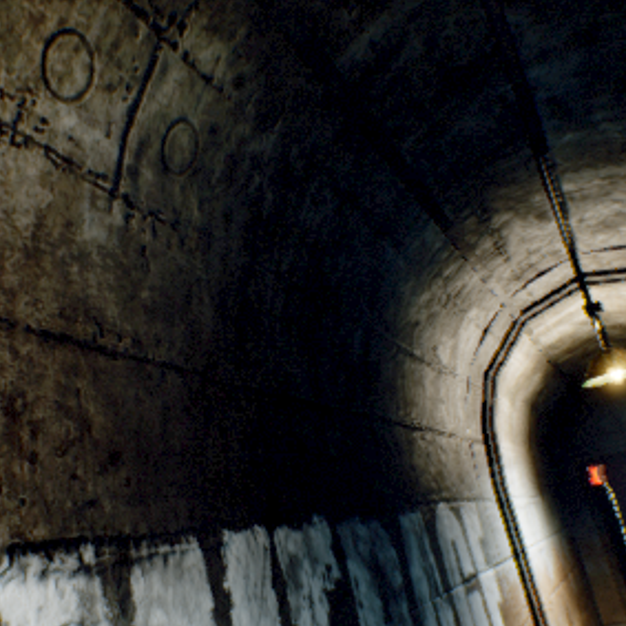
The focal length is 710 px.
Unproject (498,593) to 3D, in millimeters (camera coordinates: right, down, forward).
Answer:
(908, 1405, 3511)

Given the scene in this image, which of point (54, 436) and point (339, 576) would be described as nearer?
point (54, 436)

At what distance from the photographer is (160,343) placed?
144cm

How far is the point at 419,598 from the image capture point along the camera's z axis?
7.96 ft

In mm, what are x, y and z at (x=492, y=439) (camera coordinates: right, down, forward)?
(1081, 791, 4413)

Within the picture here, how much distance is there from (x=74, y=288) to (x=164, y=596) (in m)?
0.57

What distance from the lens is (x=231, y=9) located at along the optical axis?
149cm

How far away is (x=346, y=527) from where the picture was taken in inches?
81.0

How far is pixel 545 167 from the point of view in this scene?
2.71 m

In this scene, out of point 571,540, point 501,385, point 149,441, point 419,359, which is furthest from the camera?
point 571,540

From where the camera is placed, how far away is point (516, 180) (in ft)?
9.59

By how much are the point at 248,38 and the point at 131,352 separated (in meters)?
0.73

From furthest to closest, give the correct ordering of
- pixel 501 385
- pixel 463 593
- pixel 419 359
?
1. pixel 501 385
2. pixel 419 359
3. pixel 463 593

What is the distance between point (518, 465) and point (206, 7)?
469 centimetres

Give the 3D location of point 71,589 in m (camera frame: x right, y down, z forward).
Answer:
(-0.37, 0.42, 1.02)

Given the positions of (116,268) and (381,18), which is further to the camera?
(381,18)

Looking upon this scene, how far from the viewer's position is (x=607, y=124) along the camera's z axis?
2653 mm

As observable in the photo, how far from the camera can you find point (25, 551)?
0.97m

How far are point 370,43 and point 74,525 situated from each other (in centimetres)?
138

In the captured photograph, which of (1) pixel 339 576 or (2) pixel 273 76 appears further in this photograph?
(1) pixel 339 576

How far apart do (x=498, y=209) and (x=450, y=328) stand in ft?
2.34

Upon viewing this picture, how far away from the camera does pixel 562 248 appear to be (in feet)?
12.7

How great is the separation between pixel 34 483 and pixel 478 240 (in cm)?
255
